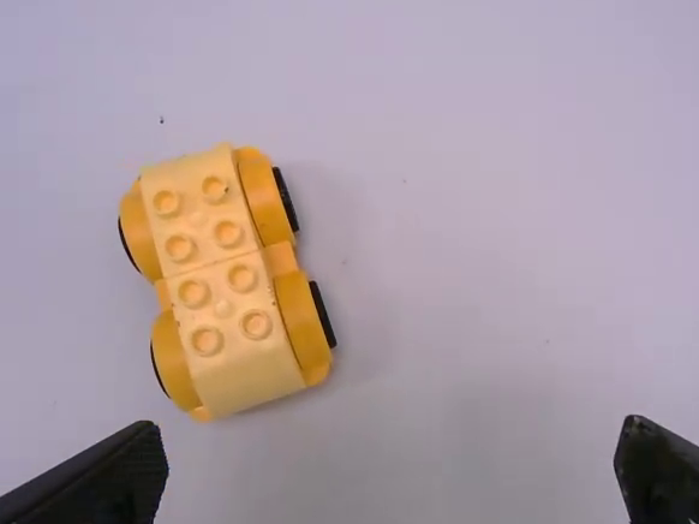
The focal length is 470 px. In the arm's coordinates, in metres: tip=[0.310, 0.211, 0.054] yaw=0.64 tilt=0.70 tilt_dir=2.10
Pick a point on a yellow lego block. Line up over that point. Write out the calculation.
Yellow lego block: at (242, 332)
Going straight down, the gripper lands at: (368, 418)
Offset right in the picture: about -0.041 m
Offset up in the picture: about 0.028 m
Picture right, in the arm's axes = (cos(yaw), sin(yaw)) = (cos(0.64), sin(0.64)) = (0.802, 0.597)
Picture up, in the arm's axes = (-sin(yaw), cos(yaw)) = (-0.597, 0.802)
Move = offset right * picture right + offset up * picture up = -0.041 * (0.802, 0.597) + 0.028 * (-0.597, 0.802) = (-0.050, -0.002) m
Target = tip + move = (0.310, 0.211) + (-0.050, -0.002) = (0.260, 0.209) m
Distance to move = sqrt((-0.050)^2 + (-0.002)^2) = 0.050 m
Lined up already (within 0.02 m)? 0.050 >= 0.02, so no
